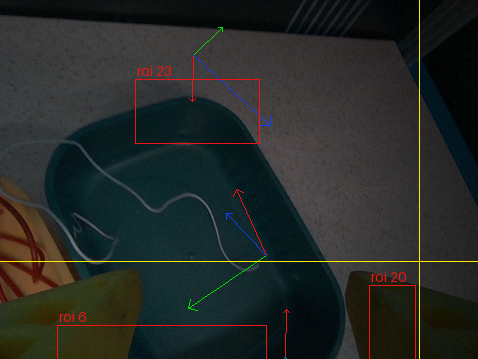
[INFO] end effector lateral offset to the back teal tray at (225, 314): 1.6 cm left
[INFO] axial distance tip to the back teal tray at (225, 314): 11.0 cm
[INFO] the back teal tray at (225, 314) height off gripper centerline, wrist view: 15.4 cm down
